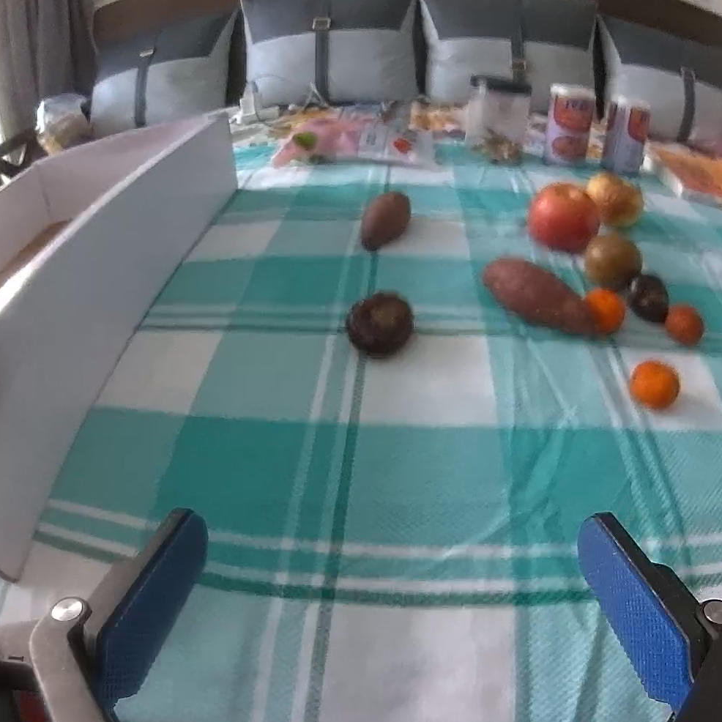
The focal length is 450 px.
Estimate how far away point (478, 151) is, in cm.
57.4
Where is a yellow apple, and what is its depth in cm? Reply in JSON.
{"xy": [616, 198], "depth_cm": 39.8}
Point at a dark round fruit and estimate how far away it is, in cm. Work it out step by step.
Pixel: (379, 324)
Endpoints: (350, 342), (412, 310)
Apparent size = sqrt((412 - 350)**2 + (342 - 310)**2) = 70 px
True size ~ 4.4 cm
Distance from the camera = focal length * true size / apparent size = 450 * 4.4 / 70 = 28.3 cm
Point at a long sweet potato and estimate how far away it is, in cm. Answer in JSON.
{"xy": [537, 296], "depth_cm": 28.7}
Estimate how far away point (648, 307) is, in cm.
30.3
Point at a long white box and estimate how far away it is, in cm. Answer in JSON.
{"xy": [52, 311], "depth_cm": 20.8}
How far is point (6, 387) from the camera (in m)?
0.173
